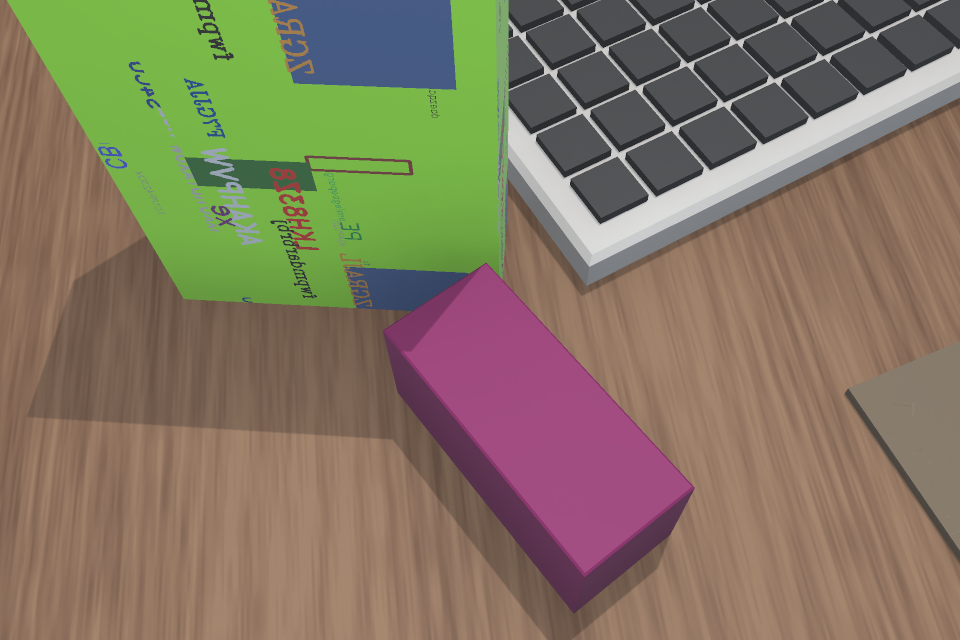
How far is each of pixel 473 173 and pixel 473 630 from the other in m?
0.107

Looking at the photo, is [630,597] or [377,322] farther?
[377,322]

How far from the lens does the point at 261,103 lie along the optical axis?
0.628 feet

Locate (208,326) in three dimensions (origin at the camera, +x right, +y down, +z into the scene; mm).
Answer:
(-77, 2, 263)

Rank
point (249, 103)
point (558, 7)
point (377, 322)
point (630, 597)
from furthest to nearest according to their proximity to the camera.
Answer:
point (558, 7) → point (377, 322) → point (630, 597) → point (249, 103)

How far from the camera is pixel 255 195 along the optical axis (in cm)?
22.0

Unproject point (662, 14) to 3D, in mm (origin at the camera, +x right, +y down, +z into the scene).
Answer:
(58, -98, 296)

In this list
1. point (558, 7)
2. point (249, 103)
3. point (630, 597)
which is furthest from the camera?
point (558, 7)

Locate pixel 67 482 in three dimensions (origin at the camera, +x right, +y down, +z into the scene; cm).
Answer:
(-10.7, 4.2, 24.1)

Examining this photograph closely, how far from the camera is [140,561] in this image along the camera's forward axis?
23.0 centimetres

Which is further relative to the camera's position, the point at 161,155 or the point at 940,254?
the point at 940,254

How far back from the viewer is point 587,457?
7.97 inches

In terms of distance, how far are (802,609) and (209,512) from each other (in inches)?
5.83

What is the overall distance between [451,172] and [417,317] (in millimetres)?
36

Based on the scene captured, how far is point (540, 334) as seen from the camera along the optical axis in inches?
8.58

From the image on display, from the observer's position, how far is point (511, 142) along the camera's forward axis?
275 mm

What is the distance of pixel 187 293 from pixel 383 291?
0.189 feet

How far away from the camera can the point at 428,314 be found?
22.1cm

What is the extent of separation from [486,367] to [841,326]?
0.109 metres

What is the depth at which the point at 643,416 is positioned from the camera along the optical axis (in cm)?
24.6

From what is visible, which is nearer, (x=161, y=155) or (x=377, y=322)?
(x=161, y=155)

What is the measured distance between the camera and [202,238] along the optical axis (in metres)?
0.238

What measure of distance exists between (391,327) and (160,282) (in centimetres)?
8.9
